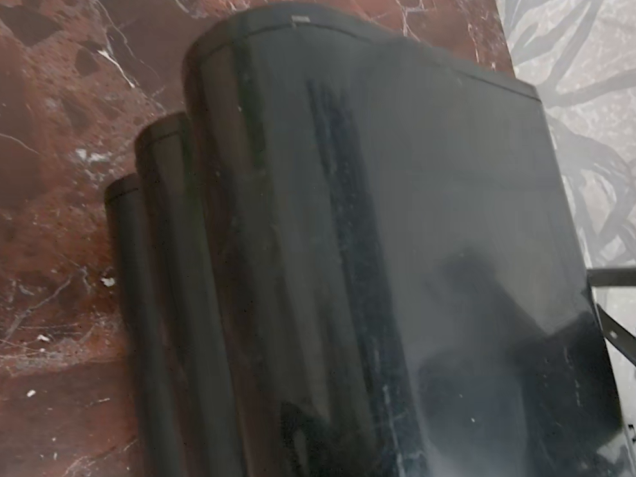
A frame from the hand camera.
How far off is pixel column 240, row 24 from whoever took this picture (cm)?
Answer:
Approximately 11.5cm.
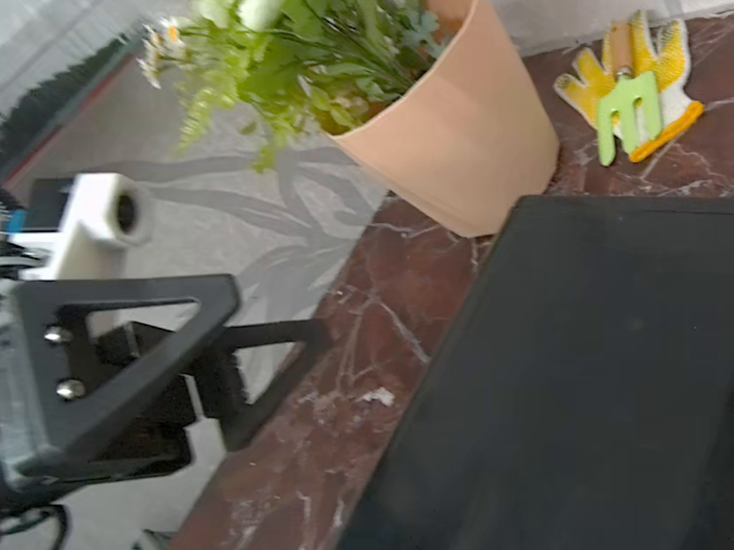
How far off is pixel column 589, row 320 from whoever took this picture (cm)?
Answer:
Approximately 23.1cm.
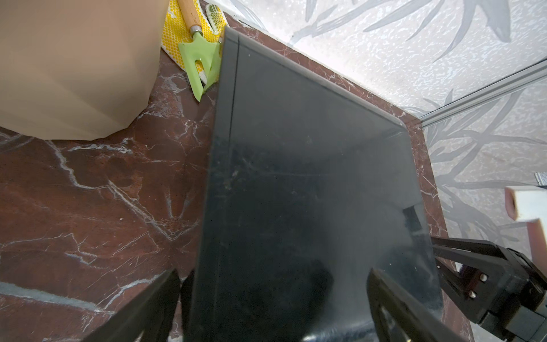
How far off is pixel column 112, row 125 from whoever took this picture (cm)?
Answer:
Approximately 20.1cm.
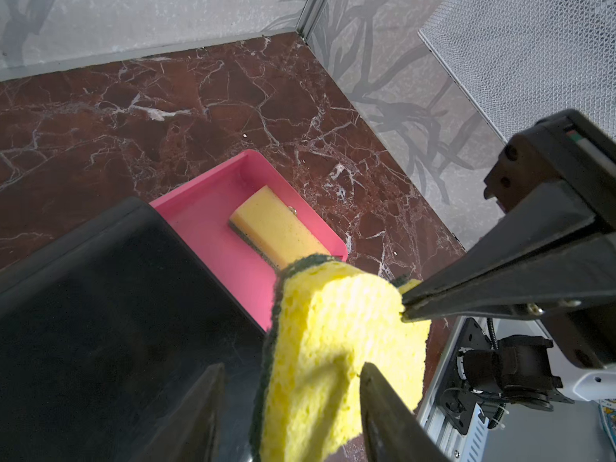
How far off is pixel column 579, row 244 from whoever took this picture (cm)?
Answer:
Approximately 10.6cm.
